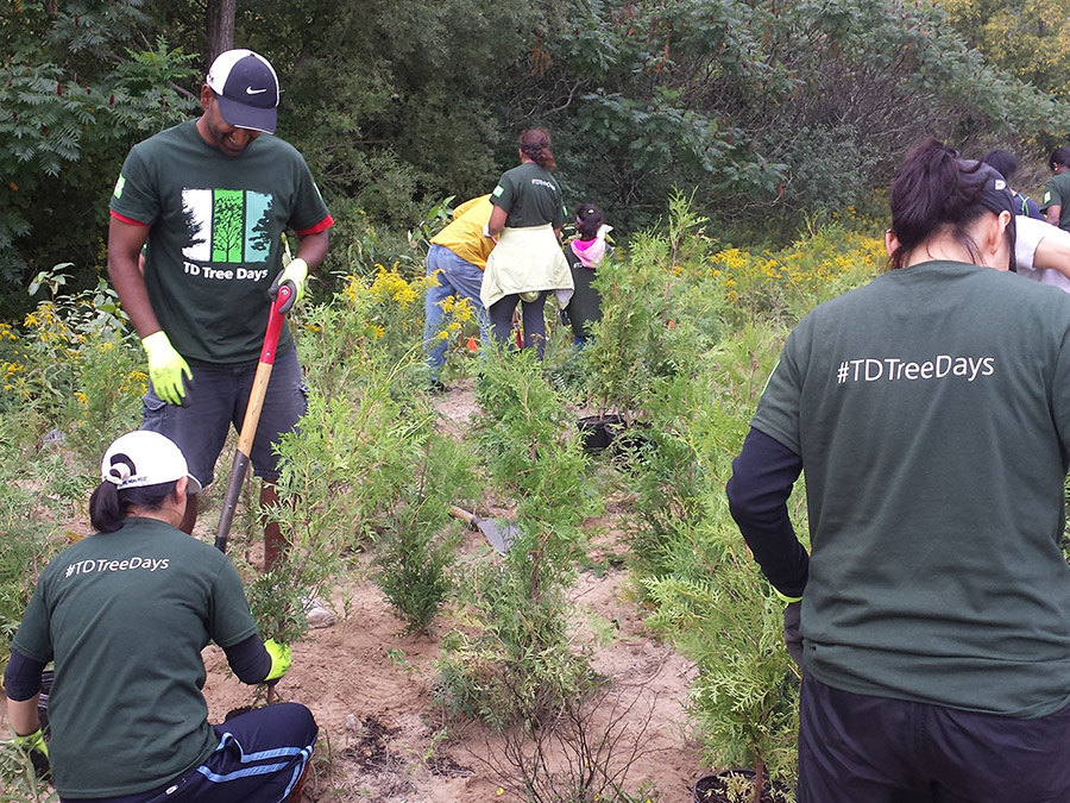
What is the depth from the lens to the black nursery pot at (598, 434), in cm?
556.6
